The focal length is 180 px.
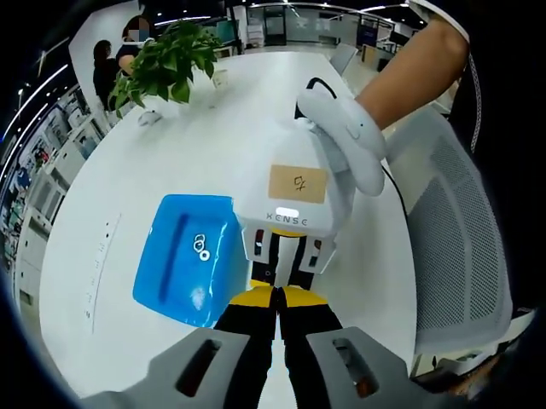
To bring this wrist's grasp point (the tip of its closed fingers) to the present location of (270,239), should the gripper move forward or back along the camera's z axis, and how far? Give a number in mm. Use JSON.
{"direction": "forward", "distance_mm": 47}

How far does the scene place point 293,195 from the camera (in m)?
0.082

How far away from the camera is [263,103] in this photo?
0.490 m

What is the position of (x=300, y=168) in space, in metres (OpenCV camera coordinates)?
(0.011, -0.017, 0.081)

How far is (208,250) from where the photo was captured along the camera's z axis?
0.245 m

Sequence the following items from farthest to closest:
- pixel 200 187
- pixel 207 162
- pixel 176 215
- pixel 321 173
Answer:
pixel 207 162, pixel 200 187, pixel 176 215, pixel 321 173

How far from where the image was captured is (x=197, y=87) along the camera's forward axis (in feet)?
2.208

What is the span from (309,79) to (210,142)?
0.547 metres

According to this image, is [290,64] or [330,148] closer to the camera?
[330,148]

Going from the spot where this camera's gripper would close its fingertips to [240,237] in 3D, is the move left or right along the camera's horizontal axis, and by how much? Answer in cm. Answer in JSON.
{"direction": "left", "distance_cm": 5.8}

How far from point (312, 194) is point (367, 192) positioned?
2.9 cm

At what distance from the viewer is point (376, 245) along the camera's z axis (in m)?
0.237

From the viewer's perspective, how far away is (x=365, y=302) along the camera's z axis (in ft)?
0.638

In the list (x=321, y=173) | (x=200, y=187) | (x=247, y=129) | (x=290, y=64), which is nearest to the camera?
(x=321, y=173)

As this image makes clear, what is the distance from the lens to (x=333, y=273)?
0.222m

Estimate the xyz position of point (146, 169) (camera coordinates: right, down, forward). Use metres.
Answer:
(-0.330, -0.091, 0.361)

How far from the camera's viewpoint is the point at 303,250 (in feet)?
0.517

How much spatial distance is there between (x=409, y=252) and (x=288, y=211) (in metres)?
0.260

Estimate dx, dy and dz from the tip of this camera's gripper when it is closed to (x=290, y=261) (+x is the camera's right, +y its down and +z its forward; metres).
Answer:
(0.015, 0.017, 0.120)

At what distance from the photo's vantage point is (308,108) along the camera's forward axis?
79mm

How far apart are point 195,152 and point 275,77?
54.9 centimetres

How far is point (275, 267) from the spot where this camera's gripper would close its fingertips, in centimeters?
5.6

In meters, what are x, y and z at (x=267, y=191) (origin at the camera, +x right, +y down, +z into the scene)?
(-0.004, -0.006, 0.084)

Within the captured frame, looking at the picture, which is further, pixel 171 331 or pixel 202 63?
pixel 202 63

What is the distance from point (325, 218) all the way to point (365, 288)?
0.622 ft

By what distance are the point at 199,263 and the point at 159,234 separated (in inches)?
2.90

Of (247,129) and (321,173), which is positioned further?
(247,129)
